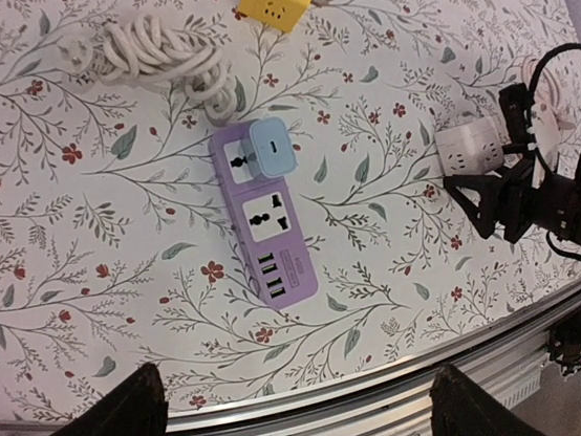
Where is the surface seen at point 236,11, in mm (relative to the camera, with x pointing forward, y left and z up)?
(310, 54, 204)

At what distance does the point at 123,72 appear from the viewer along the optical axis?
0.872 ft

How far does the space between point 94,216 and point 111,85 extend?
0.12 metres

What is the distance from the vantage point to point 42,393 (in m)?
0.26

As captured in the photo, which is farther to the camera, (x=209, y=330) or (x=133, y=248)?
(x=209, y=330)

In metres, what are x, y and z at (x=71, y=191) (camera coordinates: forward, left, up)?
(0.269, 0.188, 0.021)

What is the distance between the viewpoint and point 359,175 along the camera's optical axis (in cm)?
35.2

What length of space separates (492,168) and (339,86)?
7.41 inches

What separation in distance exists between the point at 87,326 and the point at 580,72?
89.5cm

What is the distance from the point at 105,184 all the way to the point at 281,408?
272 mm

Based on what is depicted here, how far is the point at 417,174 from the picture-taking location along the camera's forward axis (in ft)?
1.23

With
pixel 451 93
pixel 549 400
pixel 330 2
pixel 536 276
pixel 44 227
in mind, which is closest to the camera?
pixel 44 227

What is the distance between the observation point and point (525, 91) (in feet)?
0.85

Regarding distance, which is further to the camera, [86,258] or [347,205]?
[347,205]

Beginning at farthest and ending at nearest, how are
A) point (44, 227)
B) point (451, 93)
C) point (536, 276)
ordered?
point (536, 276) → point (451, 93) → point (44, 227)

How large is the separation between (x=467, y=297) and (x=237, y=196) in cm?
31.1

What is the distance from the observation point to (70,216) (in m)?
0.27

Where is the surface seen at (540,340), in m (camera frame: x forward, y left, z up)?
(0.466, -0.408, -0.205)

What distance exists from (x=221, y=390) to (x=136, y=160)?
0.23 meters

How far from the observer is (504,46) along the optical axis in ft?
1.42

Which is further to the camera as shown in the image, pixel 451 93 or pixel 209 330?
pixel 451 93

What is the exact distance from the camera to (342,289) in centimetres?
34.7

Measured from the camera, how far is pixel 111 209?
0.28m
